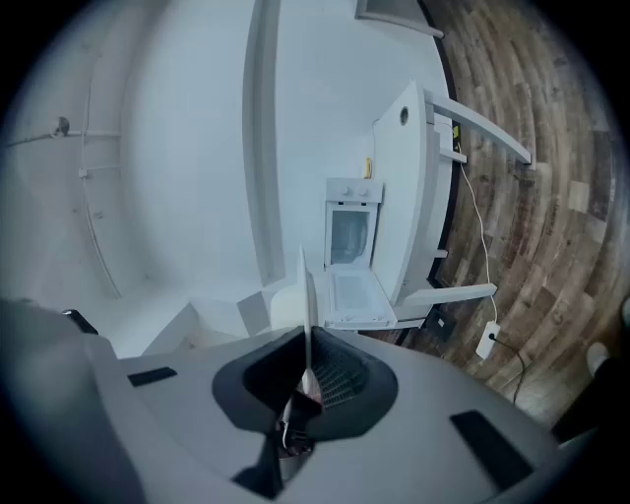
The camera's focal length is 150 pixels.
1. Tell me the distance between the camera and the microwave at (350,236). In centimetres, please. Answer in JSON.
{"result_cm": 90.8}
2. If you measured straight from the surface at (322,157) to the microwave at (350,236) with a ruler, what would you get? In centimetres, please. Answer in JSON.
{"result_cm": 54.4}
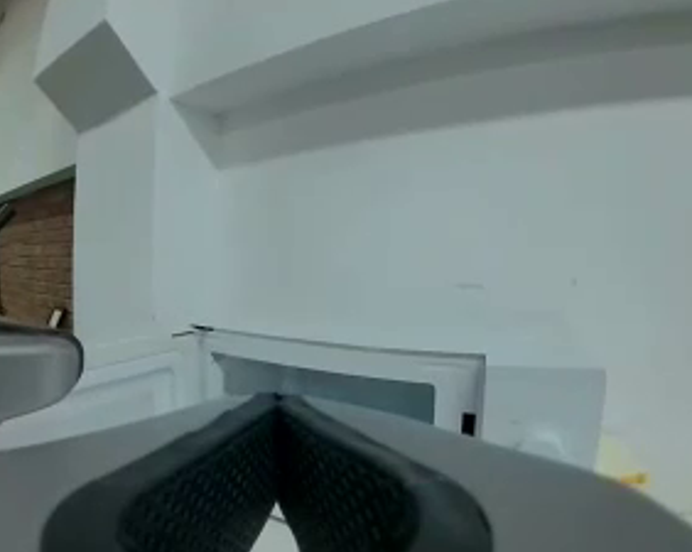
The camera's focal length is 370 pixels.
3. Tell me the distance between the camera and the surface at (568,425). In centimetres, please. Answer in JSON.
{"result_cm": 27.7}
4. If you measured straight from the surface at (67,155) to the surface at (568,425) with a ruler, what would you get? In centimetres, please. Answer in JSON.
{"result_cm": 145.5}
